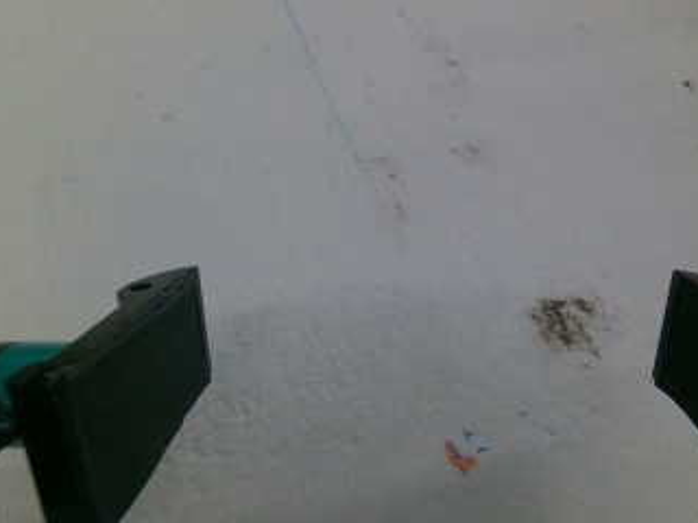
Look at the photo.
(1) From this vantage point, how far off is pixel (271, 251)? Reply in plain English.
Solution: Maybe 6.0 inches.
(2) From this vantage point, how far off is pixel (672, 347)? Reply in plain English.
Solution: Maybe 3.4 inches.
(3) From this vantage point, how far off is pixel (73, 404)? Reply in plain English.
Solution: Maybe 2.3 inches.
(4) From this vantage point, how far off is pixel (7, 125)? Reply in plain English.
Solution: Maybe 6.9 inches.
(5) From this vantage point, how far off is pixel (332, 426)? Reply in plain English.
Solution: Maybe 4.9 inches.
